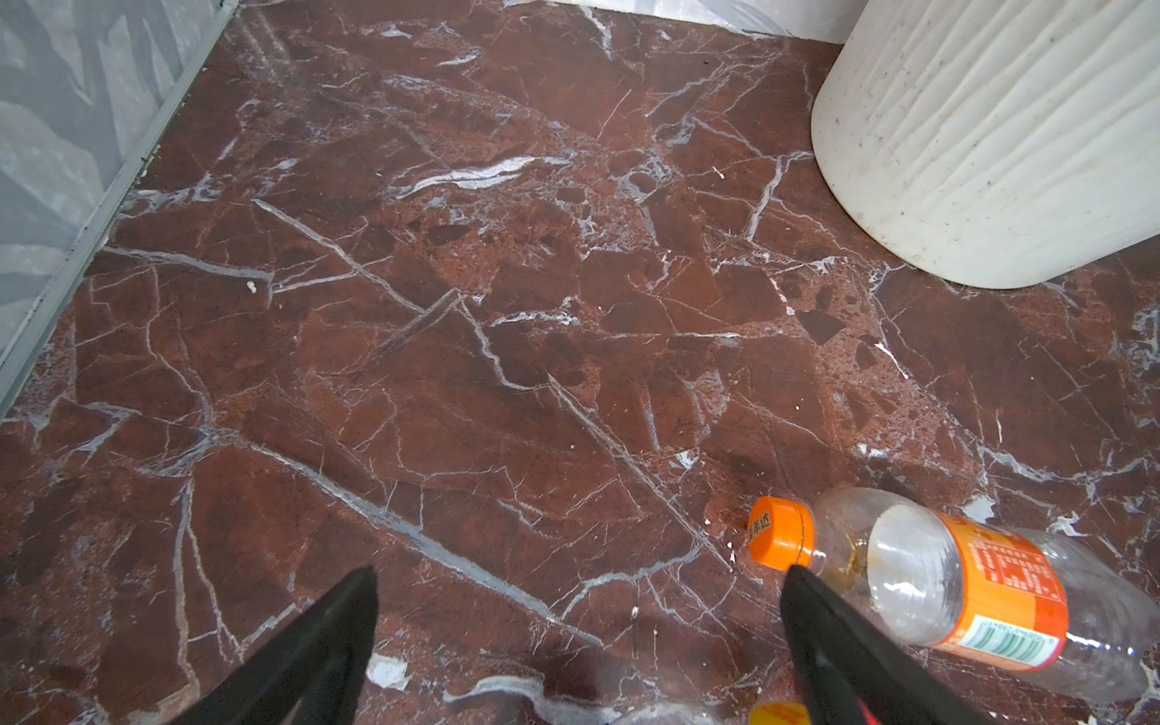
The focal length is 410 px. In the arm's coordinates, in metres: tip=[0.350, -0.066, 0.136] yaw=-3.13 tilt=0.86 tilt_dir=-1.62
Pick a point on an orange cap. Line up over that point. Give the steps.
Orange cap: at (779, 519)
Where the gripper would land: (556, 566)
Error right in the image ≈ 0.100 m
Error up in the image ≈ 0.019 m
Image right, in the arm's axes = (cos(yaw), sin(yaw)) = (cos(-3.13), sin(-3.13)) = (-1.000, -0.012)
Image up, in the arm's axes = (-sin(yaw), cos(yaw)) = (0.012, -1.000)
Move = error right × image right + error up × image up = 0.100 × (-1.000, -0.012) + 0.019 × (0.012, -1.000) = (-0.100, -0.020) m
Target = tip + move = (0.350, -0.066) + (-0.100, -0.020) = (0.250, -0.086) m
Distance to move = √((-0.100)² + (-0.020)²) = 0.102 m
Lined up before moving (within 0.02 m)? 0.102 ≥ 0.02, so no
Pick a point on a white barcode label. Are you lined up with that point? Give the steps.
White barcode label: at (997, 638)
Where the gripper would land: (556, 566)
Error right in the image ≈ 0.178 m
Error up in the image ≈ -0.025 m
Image right, in the arm's axes = (cos(yaw), sin(yaw)) = (cos(-3.13), sin(-3.13)) = (-1.000, -0.012)
Image up, in the arm's axes = (-sin(yaw), cos(yaw)) = (0.012, -1.000)
Move = error right × image right + error up × image up = 0.178 × (-1.000, -0.012) + (-0.025) × (0.012, -1.000) = (-0.178, 0.023) m
Target = tip + move = (0.350, -0.066) + (-0.178, 0.023) = (0.172, -0.043) m
Distance to move = √((-0.178)² + 0.023²) = 0.179 m
Lined up (within 0.02 m)? 0.179 ≥ 0.02, so no
